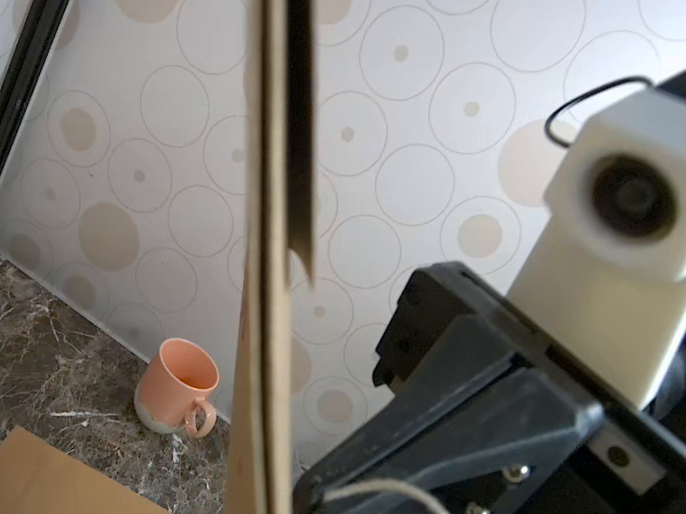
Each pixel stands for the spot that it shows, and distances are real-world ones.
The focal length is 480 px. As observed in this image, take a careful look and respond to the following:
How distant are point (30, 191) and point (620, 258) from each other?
2.696 feet

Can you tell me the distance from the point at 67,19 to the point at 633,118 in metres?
0.76

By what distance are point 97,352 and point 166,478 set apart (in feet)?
0.67

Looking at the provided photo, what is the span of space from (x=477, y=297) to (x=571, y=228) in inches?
1.95

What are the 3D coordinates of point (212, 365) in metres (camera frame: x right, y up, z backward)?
(-0.182, -0.140, -0.633)

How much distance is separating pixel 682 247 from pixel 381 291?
2.017 ft

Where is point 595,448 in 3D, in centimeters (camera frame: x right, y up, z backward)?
(7.5, -5.5, -15.6)

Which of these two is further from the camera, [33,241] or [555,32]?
[33,241]

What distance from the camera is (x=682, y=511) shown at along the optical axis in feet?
0.47

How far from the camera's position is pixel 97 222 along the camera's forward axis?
71.8cm

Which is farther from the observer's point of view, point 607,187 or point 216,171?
point 216,171

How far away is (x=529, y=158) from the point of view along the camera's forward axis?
67.3 cm

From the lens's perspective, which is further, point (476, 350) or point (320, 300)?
point (320, 300)

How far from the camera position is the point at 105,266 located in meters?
0.74

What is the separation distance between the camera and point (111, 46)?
65.2 centimetres

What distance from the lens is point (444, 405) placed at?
138 mm

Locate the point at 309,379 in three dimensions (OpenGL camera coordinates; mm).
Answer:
(-60, -187, -769)

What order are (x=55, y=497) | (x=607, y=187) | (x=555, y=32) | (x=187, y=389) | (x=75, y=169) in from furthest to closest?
(x=75, y=169), (x=555, y=32), (x=187, y=389), (x=55, y=497), (x=607, y=187)

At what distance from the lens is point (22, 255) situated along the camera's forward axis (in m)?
0.74

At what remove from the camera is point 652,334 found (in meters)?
0.14

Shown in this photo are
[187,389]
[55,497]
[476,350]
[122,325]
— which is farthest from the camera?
[122,325]

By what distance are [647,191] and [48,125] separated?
2.579 ft

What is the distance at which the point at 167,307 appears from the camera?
74.9cm
